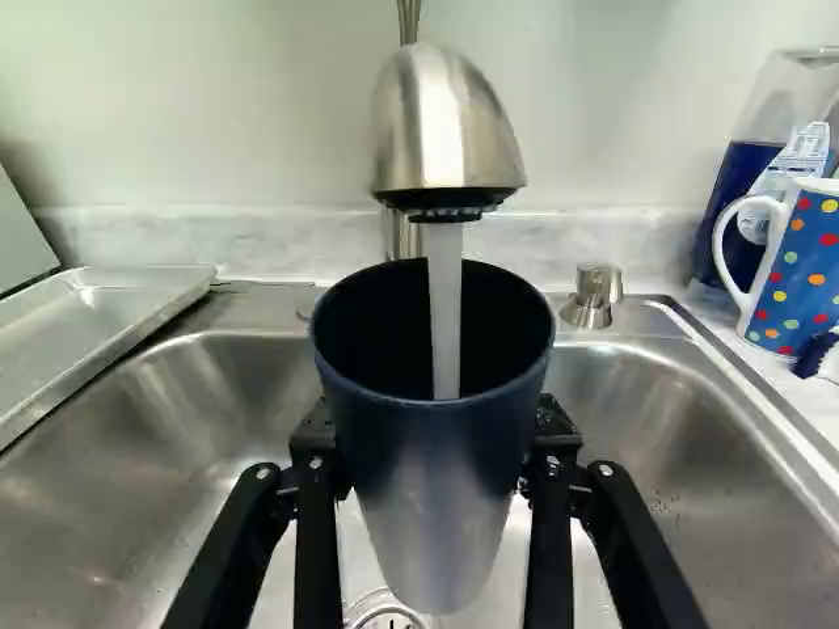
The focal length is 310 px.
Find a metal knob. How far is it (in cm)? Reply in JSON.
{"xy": [593, 296], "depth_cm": 32.7}
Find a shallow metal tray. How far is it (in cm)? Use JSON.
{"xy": [112, 321], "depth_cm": 35.4}
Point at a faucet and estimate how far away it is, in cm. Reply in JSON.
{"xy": [443, 126], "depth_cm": 8.8}
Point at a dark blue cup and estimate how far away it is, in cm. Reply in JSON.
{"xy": [428, 492], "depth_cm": 8.9}
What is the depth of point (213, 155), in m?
0.38
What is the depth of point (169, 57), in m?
0.33
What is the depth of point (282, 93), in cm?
34.2
